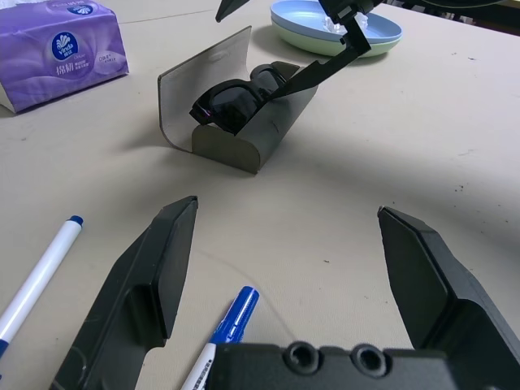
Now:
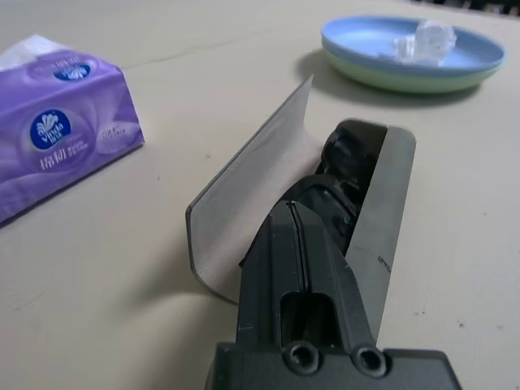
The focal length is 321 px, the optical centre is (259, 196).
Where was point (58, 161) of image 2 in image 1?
[68, 71]
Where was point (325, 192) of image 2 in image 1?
[245, 89]
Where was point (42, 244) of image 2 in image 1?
[58, 121]
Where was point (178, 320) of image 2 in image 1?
[150, 157]
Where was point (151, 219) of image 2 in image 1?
[133, 113]
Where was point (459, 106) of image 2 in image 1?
[366, 67]
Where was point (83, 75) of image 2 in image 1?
[88, 12]
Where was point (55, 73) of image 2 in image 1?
[68, 8]
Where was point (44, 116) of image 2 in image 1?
[61, 36]
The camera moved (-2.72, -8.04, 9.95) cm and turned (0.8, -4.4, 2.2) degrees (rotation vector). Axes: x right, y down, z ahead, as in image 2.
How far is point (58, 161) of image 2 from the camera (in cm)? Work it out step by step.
Same point in image 1: (68, 71)
Lens distortion: small
Without the rotation = (68, 71) rotated by (-0.8, 4.4, -2.2) degrees = (97, 88)
Parallax in y = 88 - 161 = -73 px
Pixels from centre = 88 - 196 = -108 px
Depth = (focal length · move down - pixels from centre · move ahead) / parallax = (321 · (-8.04) - (-108) · 9.95) / (-73) = (-2580.84 - (-1074.6)) / (-73) = -1506.24 / (-73) = 20.6 cm
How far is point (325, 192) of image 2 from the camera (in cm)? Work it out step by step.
Same point in image 1: (245, 89)
Lens distortion: small
Without the rotation = (245, 89) rotated by (-0.8, 4.4, -2.2) degrees = (266, 94)
Parallax in y = 94 - 192 = -98 px
Pixels from centre = 94 - 196 = -102 px
Depth = (focal length · move down - pixels from centre · move ahead) / parallax = (321 · (-8.04) - (-102) · 9.95) / (-98) = (-2580.84 - (-1014.9)) / (-98) = -1565.94 / (-98) = 16.0 cm
